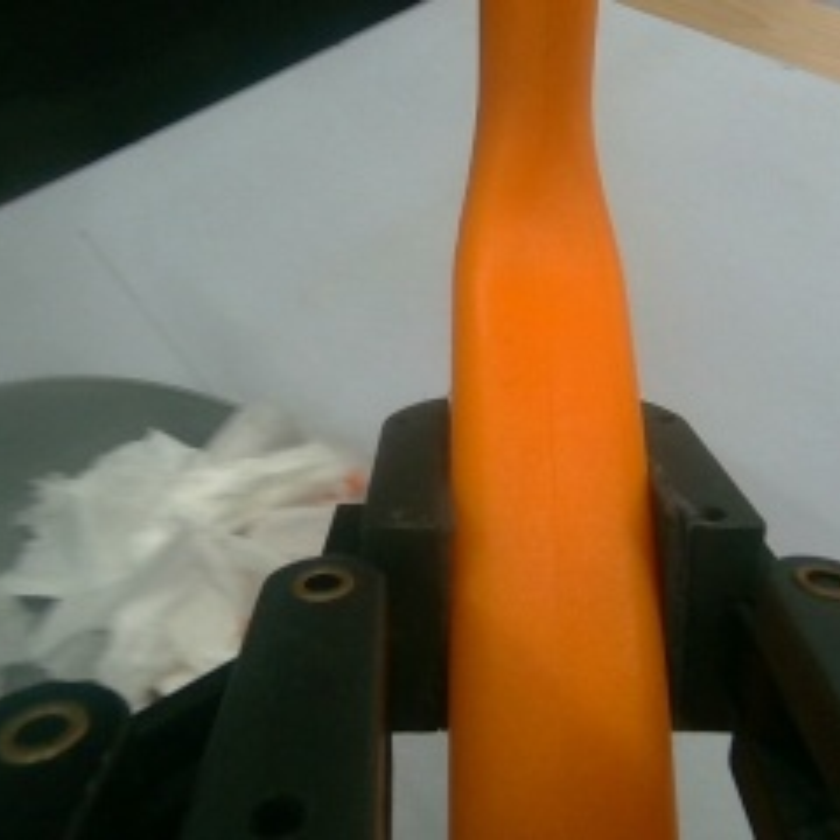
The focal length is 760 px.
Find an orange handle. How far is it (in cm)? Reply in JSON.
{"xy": [561, 761], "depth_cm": 7.2}
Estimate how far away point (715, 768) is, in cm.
17.2
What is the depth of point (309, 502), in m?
0.23
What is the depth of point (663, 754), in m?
0.07
